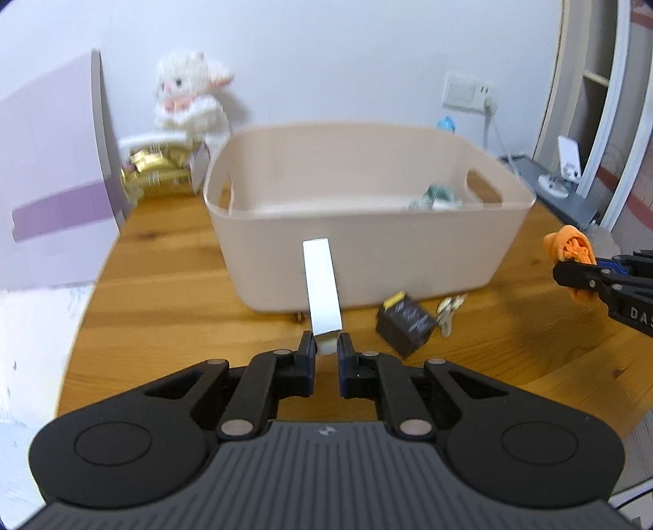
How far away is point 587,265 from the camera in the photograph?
0.511 feet

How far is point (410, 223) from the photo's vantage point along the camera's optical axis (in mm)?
211

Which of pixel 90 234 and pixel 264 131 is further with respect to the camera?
pixel 90 234

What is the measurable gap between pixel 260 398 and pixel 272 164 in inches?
13.45

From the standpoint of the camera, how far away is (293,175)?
0.384m

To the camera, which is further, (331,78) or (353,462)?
(331,78)

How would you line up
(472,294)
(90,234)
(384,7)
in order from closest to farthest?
1. (472,294)
2. (384,7)
3. (90,234)

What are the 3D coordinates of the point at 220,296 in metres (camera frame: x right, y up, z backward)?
(-0.111, -0.032, -0.299)

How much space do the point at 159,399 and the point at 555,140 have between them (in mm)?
1143

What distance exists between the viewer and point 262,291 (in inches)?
9.79

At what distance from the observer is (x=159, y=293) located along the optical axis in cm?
29.7

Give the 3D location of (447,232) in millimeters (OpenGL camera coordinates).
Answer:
(93, 26, -225)

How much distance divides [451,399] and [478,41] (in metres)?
0.832

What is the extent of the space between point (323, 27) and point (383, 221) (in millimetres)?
547

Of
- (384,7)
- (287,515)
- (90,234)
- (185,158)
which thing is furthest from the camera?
(90,234)

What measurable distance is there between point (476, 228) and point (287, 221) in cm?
15.2

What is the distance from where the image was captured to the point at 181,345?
0.252m

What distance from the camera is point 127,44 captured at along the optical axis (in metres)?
0.403

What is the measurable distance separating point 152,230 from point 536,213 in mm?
637

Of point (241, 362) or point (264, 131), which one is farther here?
point (264, 131)

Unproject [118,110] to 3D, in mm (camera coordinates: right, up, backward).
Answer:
(-470, 348, -498)

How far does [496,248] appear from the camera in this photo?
0.841 feet

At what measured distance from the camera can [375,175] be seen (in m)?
0.403
